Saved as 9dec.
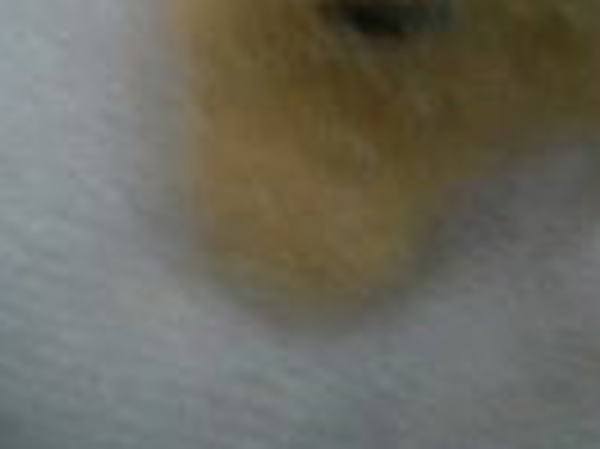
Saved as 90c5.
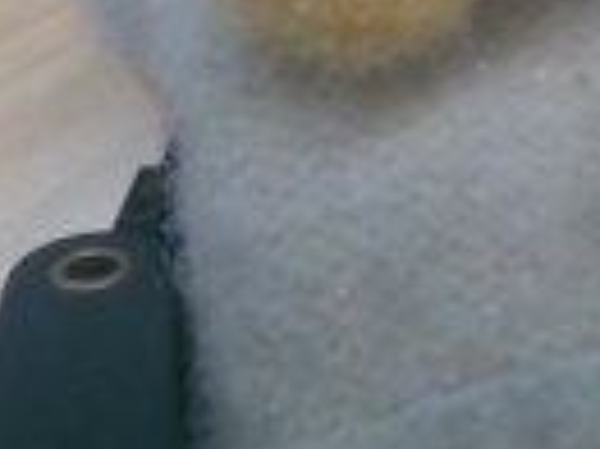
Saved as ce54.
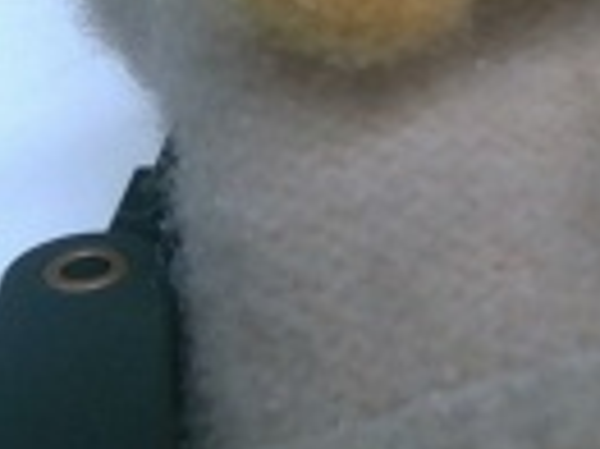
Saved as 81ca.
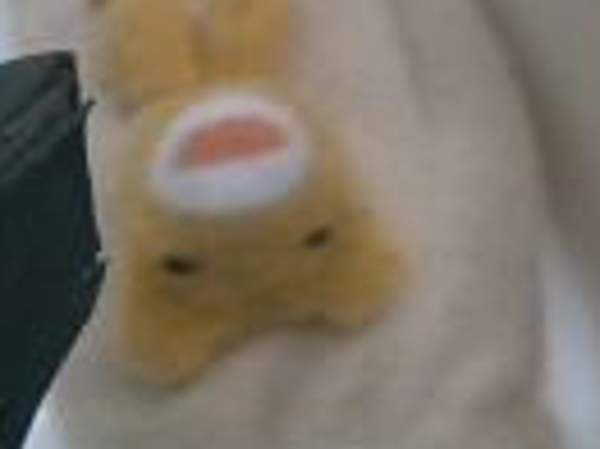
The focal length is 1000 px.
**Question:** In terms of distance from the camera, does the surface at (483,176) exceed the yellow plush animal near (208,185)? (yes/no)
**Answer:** Yes.

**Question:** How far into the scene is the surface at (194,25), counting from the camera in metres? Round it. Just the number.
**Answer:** 0.17

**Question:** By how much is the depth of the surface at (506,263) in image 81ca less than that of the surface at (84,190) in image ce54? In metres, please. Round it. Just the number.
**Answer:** 0.10

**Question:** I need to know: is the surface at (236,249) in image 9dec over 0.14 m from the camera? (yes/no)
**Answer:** No.

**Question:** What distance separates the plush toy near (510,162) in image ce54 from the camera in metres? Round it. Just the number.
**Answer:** 0.07

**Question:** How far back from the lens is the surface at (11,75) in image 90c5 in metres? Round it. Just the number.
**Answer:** 0.21

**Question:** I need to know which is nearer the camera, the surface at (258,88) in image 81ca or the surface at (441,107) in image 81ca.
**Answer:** surface at (258,88) in image 81ca

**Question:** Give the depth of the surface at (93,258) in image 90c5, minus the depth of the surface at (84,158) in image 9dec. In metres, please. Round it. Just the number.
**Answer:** 0.02

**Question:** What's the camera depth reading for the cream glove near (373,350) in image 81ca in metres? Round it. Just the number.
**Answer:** 0.15

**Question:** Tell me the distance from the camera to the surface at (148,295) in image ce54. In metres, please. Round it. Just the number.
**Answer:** 0.08

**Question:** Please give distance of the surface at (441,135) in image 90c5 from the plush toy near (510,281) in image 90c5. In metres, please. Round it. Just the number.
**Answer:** 0.01

